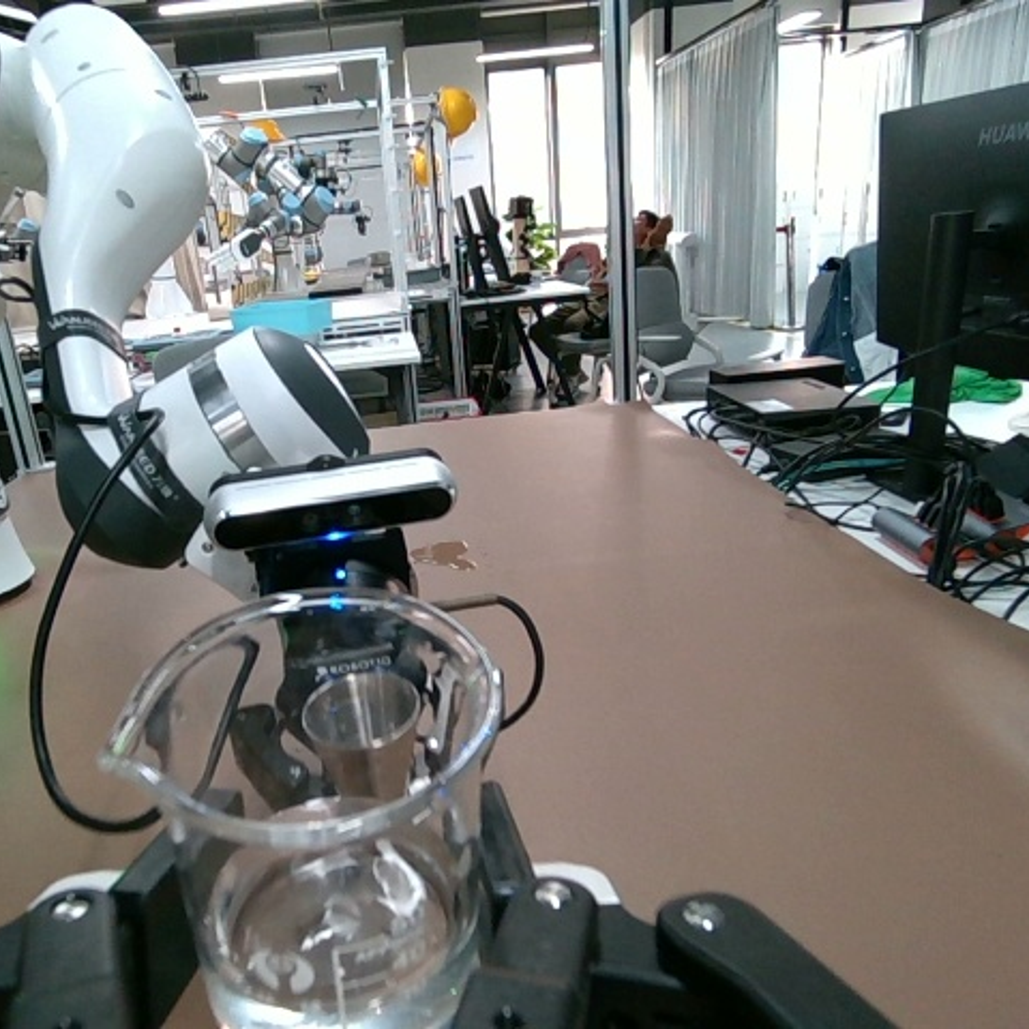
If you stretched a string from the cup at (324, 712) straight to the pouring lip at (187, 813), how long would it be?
About 1.5 inches.
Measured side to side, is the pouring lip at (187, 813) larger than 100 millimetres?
No.
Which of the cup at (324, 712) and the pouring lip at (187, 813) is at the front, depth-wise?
The pouring lip is closer to the camera.
